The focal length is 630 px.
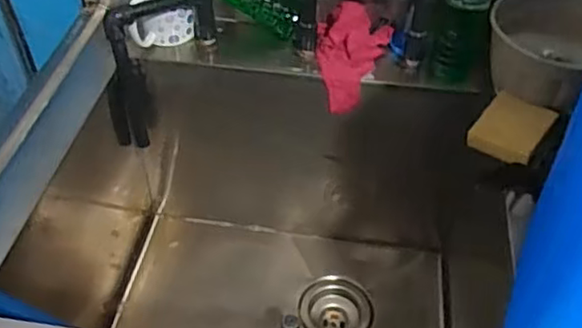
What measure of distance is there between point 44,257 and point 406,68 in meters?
0.541

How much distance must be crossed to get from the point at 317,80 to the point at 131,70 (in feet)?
0.892

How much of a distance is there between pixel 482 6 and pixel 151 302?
2.181 feet

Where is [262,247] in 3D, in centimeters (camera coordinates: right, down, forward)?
(-5.0, 14.5, 111.0)

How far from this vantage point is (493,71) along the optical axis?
839 millimetres

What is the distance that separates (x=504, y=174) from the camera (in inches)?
29.58

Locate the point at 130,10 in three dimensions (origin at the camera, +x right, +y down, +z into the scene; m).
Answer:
(-0.219, -0.209, 0.849)

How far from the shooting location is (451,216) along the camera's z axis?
40.33 inches

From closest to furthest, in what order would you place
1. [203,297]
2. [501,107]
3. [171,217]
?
[501,107]
[203,297]
[171,217]

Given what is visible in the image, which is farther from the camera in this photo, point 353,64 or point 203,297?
point 203,297

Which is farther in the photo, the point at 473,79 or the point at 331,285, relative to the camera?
the point at 331,285

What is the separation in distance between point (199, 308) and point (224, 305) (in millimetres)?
41

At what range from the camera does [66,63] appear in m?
0.902

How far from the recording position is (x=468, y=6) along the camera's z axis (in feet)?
2.621

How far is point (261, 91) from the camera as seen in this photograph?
95.3 cm

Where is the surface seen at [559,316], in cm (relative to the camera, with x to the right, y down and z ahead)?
(19.7, 11.1, 47.1)

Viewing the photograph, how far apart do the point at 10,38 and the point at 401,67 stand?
66.5 centimetres

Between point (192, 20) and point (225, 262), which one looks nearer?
point (192, 20)

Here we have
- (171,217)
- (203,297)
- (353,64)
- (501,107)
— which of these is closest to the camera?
(501,107)

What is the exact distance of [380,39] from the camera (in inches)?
35.57

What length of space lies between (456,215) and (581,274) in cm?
58.7

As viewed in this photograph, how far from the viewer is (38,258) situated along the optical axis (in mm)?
738

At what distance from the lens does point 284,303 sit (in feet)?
3.382
